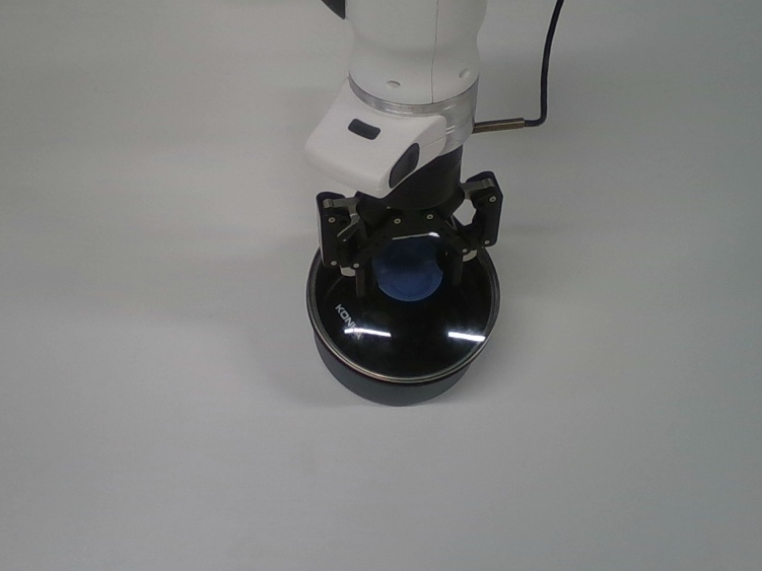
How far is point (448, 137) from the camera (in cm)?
59.9
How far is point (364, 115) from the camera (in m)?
0.58
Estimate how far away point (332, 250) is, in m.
0.70
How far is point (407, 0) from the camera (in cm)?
51.8
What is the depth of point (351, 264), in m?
0.72
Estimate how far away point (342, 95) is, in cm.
59.7
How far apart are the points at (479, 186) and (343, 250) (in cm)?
11.8
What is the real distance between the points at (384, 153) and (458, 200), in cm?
13.3
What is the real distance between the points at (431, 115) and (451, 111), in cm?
1.4
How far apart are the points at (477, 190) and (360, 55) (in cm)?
16.8
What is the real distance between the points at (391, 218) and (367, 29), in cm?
17.4
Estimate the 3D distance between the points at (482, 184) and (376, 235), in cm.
9.0
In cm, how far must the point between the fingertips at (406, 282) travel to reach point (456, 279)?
4.2
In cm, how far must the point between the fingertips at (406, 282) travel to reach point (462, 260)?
5.5
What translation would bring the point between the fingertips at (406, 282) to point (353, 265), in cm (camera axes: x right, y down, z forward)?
-4.5, -1.5, -4.6
